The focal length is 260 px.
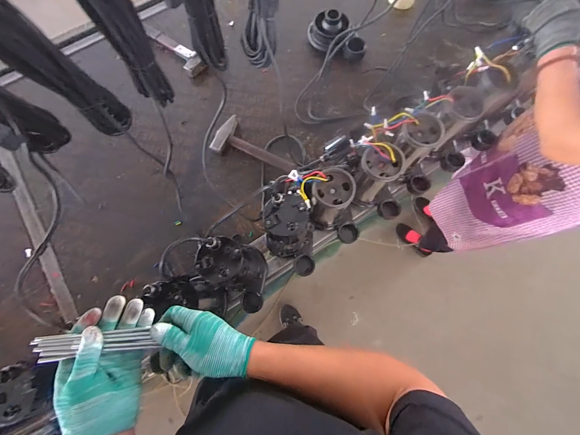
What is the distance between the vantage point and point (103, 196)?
0.758 metres

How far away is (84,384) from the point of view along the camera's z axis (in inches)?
11.97

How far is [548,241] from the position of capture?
1.541 meters

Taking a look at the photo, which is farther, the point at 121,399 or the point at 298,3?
the point at 298,3

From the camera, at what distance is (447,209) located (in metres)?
0.980

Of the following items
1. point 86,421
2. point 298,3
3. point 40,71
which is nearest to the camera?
point 86,421

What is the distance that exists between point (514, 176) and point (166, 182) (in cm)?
95.3

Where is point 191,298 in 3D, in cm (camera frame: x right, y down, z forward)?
(-19.1, 15.7, 50.8)

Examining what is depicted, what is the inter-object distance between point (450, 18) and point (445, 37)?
5.0 cm

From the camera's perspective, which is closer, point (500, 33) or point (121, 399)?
point (121, 399)

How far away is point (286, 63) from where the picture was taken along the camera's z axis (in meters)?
0.886

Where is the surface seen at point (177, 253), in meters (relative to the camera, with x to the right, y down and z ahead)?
(-0.297, 0.095, 0.692)

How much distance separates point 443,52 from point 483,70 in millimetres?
338

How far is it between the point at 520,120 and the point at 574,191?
22.4 cm

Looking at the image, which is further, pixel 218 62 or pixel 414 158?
pixel 414 158

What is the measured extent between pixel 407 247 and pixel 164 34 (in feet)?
4.835

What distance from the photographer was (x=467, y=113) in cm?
62.7

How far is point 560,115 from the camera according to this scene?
1.649ft

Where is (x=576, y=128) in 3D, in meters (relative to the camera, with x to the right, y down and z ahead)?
(0.531, -0.165, 0.484)

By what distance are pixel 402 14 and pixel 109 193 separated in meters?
1.156

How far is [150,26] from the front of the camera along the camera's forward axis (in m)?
0.887

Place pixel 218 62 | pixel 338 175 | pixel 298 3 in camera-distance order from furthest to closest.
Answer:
pixel 298 3 → pixel 338 175 → pixel 218 62

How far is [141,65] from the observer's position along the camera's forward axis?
38.5 centimetres
